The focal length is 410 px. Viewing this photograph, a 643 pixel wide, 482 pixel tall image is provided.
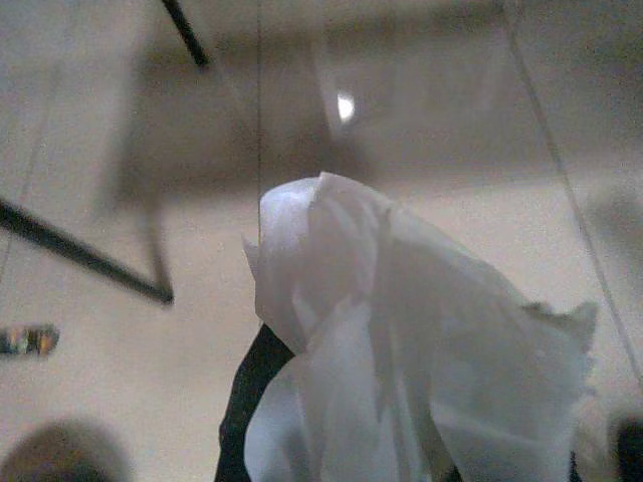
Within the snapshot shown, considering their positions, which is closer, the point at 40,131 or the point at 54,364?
the point at 54,364

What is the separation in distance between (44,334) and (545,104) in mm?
993

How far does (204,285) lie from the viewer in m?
0.697

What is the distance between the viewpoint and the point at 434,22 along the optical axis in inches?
34.41

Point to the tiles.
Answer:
[344,105]

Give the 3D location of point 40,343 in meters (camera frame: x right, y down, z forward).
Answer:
(-0.498, 0.182, 0.708)

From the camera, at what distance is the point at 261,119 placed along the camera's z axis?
824mm

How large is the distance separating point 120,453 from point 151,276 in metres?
0.283

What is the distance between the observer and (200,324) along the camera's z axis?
0.674 metres

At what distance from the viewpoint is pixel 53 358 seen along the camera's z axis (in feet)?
2.319

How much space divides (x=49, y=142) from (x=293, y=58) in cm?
57.6

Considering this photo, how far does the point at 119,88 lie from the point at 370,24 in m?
0.579

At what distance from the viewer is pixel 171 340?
26.57 inches

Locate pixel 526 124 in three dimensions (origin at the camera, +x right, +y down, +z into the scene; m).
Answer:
(0.366, -0.211, 0.737)

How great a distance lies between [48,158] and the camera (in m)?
0.893

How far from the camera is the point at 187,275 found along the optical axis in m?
0.710

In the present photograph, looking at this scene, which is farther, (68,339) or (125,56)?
(125,56)
